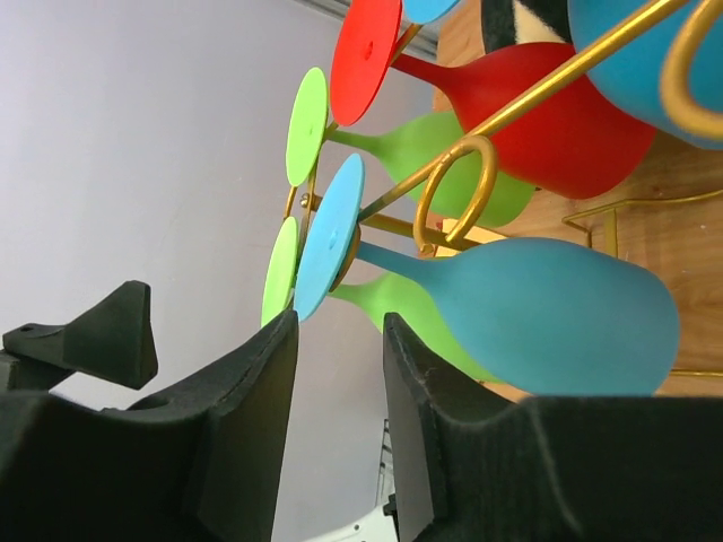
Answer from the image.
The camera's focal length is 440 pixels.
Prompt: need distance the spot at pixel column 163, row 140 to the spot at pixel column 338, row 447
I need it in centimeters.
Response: 56.8 cm

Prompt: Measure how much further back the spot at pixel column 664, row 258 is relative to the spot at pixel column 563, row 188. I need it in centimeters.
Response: 12.8 cm

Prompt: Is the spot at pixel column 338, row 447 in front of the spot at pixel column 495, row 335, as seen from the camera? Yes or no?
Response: No

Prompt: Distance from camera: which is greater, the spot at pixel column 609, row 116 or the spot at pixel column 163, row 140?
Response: The spot at pixel column 163, row 140

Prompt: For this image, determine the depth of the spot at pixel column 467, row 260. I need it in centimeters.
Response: 20.3 cm

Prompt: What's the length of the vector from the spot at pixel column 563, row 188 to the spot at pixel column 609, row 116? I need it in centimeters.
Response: 5.0 cm

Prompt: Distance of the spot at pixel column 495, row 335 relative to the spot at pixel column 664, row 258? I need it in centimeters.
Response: 29.3 cm

